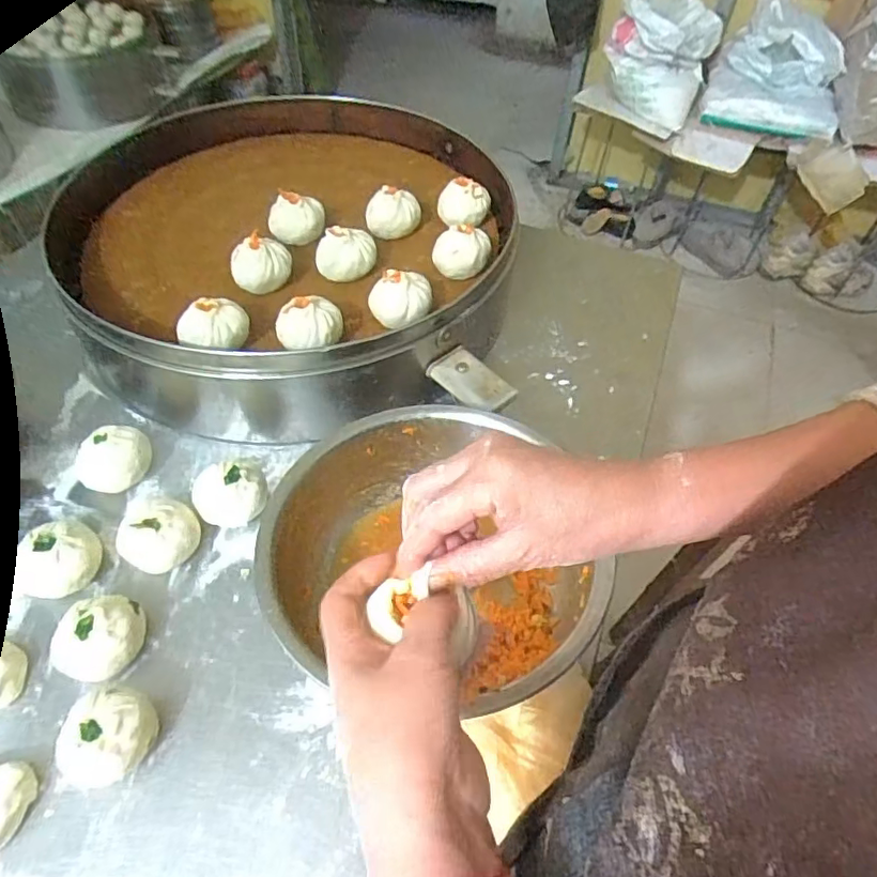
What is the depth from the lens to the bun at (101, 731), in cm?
40.4
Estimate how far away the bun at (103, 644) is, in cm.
44.6
